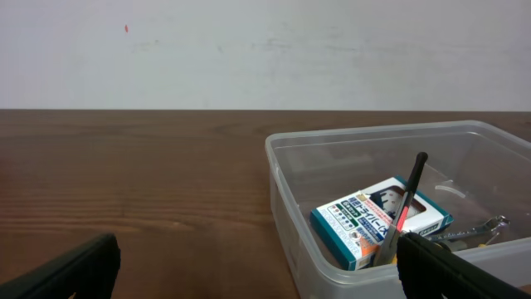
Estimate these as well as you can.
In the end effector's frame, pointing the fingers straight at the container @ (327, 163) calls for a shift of 8 cm to the right and 10 cm down.
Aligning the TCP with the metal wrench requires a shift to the right.
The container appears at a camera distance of 35 cm.
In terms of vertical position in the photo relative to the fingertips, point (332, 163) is further up.
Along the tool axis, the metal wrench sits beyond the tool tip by 19 cm.
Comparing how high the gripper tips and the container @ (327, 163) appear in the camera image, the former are lower.
